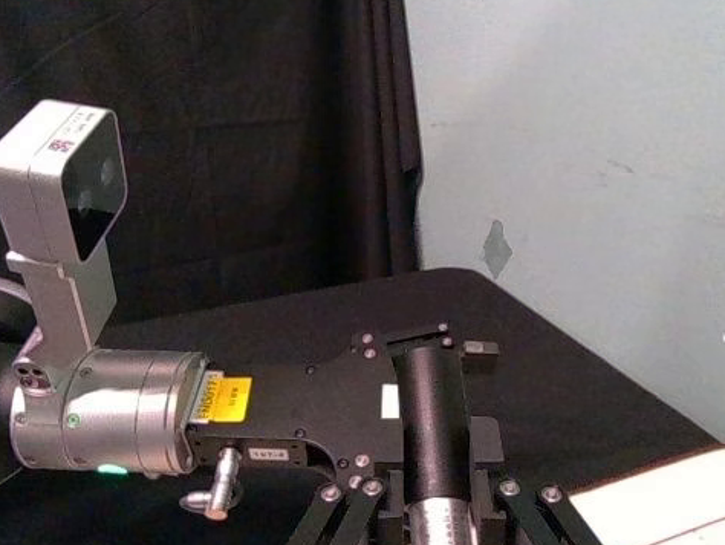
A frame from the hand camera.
Need the farther of the marker at pixel (x=436, y=437) and the spot at pixel (x=679, y=238) from the camera. Reply in plain English.
It would be the spot at pixel (x=679, y=238).
Which one is more distant from the lens: the spot at pixel (x=61, y=251) or the spot at pixel (x=609, y=349)? Reply in plain English.
It would be the spot at pixel (x=609, y=349).
depth of the spot at pixel (x=597, y=306)
Report lengths in centimeters. Reply in plain English.
Roughly 55.6 cm.
From this vantage point, how far off is the spot at pixel (x=262, y=95)? Report lengths in centimeters. Reply in plain English.
Close to 85.5 cm.
Who is nearer to the camera, the spot at pixel (x=442, y=473) or the spot at pixel (x=422, y=84)? Reply in plain English.
The spot at pixel (x=442, y=473).
